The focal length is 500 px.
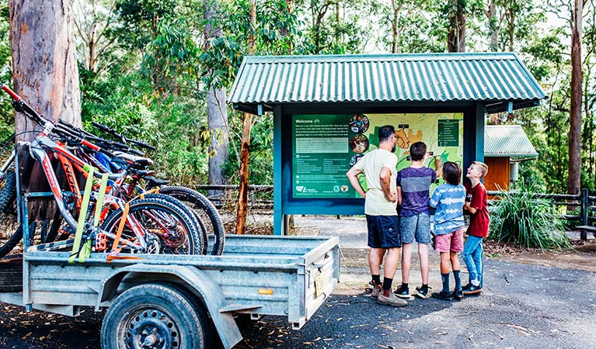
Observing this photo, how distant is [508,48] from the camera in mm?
31797

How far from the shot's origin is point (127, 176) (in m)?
5.07

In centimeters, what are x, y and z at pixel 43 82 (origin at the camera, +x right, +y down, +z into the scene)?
(-332, -120, 651)

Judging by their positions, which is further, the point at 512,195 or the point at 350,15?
the point at 350,15

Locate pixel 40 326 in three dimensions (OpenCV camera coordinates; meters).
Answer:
(-2.56, 1.51, 4.95)

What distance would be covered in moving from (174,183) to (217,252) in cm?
705

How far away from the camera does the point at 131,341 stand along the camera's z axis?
359cm

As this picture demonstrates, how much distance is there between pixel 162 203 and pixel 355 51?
2187 centimetres

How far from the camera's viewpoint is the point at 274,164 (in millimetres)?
7301

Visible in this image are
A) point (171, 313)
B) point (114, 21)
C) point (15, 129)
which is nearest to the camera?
point (171, 313)

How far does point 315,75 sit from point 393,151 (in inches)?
65.1

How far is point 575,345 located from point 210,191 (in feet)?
44.3

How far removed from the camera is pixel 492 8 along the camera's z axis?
30.5 meters

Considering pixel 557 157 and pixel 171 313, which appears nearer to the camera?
pixel 171 313

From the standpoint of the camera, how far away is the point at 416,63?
25.3 ft

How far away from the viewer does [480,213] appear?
6.08 m

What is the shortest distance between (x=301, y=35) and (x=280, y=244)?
5882mm

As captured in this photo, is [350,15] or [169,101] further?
[350,15]

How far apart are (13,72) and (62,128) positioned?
2.70 m

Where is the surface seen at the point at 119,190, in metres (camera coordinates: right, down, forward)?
(-1.64, 0.15, 4.57)

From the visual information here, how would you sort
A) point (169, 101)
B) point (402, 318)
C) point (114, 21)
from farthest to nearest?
point (114, 21)
point (169, 101)
point (402, 318)

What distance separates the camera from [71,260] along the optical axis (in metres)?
3.71

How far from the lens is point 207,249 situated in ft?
14.7
